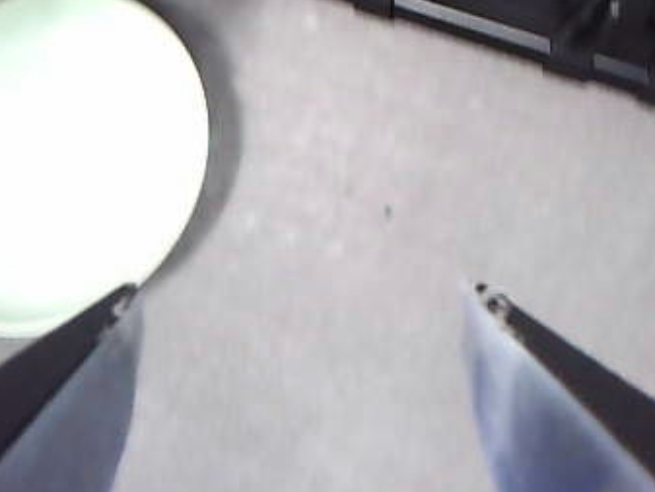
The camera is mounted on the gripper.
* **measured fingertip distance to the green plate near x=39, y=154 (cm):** 43
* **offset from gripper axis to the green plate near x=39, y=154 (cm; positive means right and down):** -16, 13
